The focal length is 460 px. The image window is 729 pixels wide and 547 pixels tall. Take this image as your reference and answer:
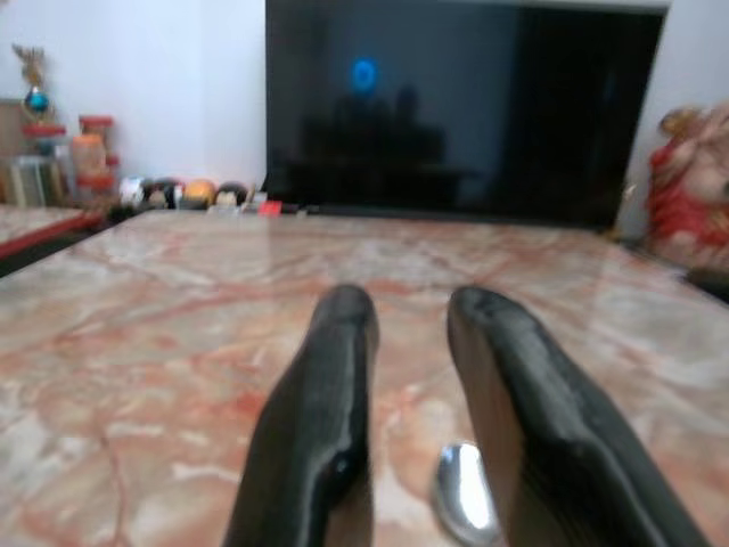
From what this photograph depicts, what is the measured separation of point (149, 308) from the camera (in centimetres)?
47.0

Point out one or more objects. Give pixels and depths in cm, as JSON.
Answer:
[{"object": "spoon", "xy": [461, 501], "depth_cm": 23.6}]

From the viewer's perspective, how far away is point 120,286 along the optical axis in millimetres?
524

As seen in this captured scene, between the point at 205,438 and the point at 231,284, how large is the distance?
268mm

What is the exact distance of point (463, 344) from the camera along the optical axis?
9.3 cm

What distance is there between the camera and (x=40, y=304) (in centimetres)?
47.3

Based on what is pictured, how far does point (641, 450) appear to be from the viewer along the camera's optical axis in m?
0.060

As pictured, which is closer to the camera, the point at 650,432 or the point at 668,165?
the point at 650,432

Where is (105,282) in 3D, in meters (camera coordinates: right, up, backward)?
(-0.300, -0.021, -0.538)

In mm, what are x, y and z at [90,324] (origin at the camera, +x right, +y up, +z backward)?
(-257, -57, -435)

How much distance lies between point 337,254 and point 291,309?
0.203 meters

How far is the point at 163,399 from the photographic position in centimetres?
32.9

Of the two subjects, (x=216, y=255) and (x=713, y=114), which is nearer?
(x=216, y=255)

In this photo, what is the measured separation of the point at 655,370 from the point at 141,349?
0.447 meters

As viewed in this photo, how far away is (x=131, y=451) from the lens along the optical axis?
0.279m

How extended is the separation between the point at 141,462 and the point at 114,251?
45.2 centimetres

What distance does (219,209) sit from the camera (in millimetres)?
1311

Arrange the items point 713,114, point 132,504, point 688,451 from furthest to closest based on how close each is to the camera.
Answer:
point 713,114 > point 688,451 > point 132,504
